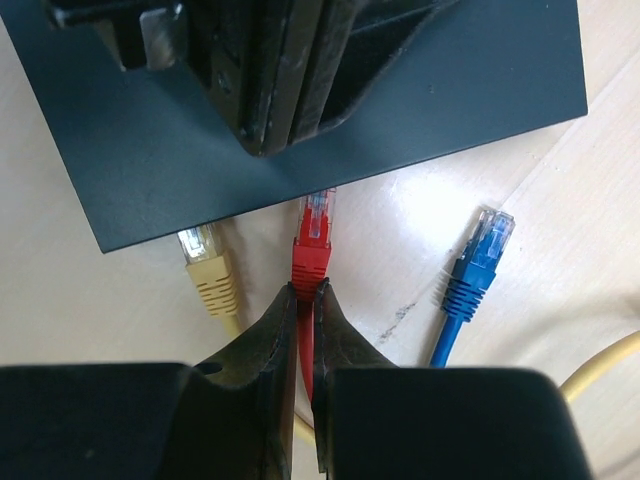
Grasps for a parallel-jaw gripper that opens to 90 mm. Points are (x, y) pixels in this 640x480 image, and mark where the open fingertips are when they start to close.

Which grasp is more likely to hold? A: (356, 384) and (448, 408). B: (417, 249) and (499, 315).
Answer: B

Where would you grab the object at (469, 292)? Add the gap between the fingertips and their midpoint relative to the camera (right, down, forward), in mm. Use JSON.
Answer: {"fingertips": [[423, 259], [497, 300]], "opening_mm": 36, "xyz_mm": [55, 15, 156]}

